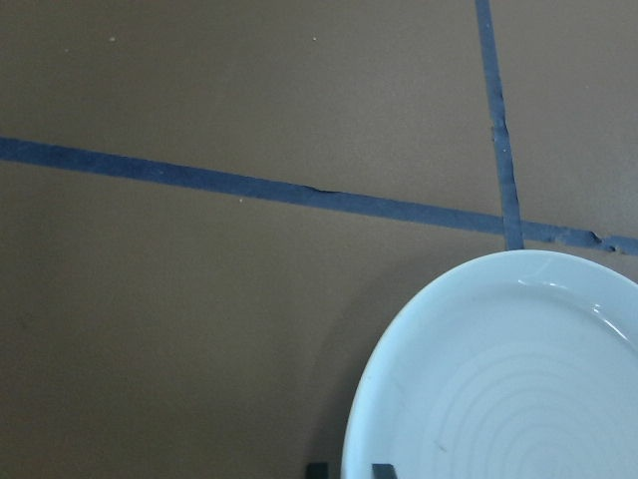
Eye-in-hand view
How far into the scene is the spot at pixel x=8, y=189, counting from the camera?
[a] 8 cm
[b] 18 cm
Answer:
[b]
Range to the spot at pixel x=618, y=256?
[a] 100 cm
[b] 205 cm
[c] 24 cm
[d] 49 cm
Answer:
[c]
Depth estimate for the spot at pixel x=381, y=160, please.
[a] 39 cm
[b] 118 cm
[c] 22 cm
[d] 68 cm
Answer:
[c]
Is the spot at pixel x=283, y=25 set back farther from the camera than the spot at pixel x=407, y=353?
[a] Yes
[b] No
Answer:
[a]
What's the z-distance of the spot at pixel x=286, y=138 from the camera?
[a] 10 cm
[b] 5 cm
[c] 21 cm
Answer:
[c]
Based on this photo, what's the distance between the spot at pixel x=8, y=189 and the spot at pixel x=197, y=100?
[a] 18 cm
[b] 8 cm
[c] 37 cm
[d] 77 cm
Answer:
[b]
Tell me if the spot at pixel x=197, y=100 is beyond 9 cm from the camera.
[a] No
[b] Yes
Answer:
[b]
